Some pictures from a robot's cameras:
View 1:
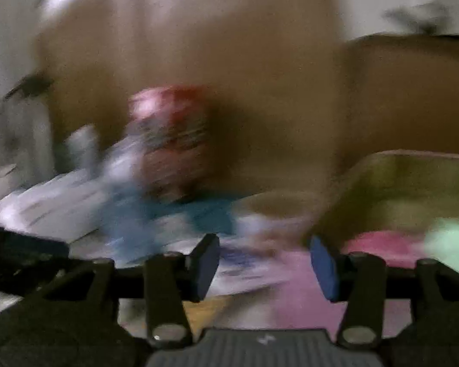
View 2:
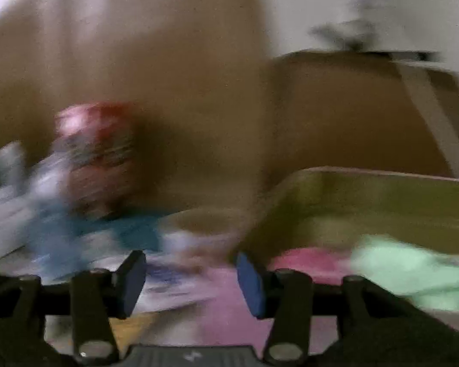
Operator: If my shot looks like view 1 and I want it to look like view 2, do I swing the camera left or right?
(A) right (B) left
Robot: (A)
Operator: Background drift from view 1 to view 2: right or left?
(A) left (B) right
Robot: (A)
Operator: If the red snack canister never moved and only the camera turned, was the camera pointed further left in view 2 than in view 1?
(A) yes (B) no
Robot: (B)
